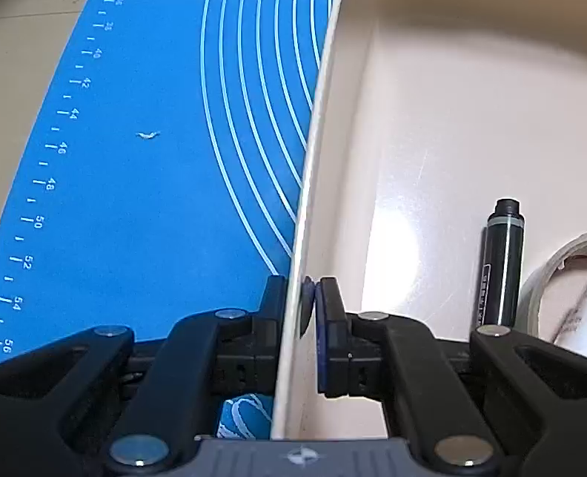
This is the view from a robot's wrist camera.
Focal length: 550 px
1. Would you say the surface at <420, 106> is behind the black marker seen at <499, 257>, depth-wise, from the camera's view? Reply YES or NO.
YES
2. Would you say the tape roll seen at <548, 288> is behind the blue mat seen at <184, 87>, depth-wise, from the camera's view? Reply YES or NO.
NO
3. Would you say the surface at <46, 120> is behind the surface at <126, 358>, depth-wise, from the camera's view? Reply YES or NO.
YES
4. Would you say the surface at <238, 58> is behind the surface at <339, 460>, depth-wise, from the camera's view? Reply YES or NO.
YES
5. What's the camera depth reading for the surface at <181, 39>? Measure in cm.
In camera coordinates, the surface at <181, 39> has a depth of 27.4 cm.
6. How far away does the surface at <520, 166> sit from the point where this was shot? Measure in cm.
In this image, the depth of the surface at <520, 166> is roughly 24.4 cm.
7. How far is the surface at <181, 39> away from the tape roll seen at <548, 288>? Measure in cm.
As the crow flies, the surface at <181, 39> to the tape roll seen at <548, 288> is 21.7 cm.
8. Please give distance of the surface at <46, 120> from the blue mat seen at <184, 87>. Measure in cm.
The blue mat seen at <184, 87> lies at a distance from the surface at <46, 120> of about 7.4 cm.
